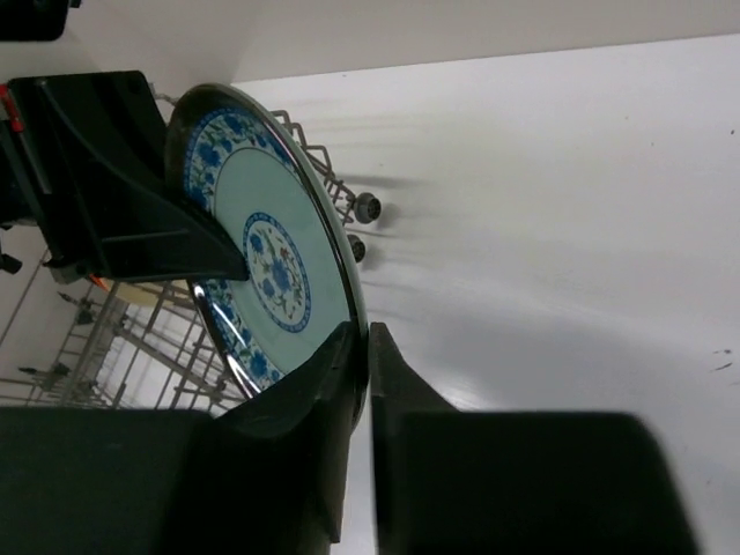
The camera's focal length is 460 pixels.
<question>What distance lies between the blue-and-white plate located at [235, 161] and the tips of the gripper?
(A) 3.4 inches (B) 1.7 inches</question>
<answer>A</answer>
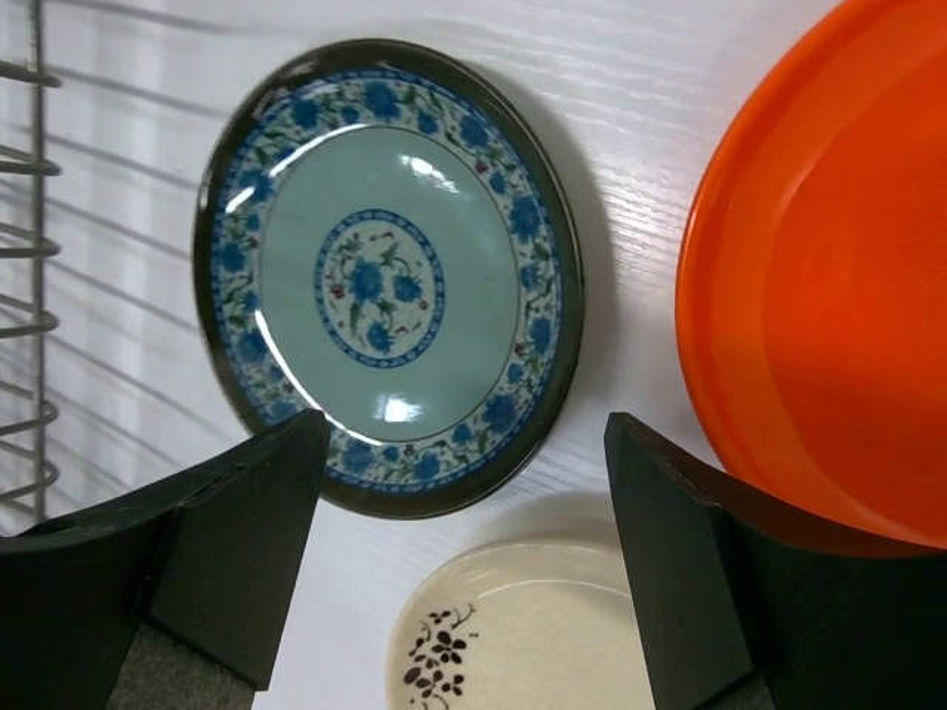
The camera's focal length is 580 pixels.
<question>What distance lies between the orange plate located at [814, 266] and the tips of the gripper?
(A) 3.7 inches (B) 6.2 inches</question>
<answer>A</answer>
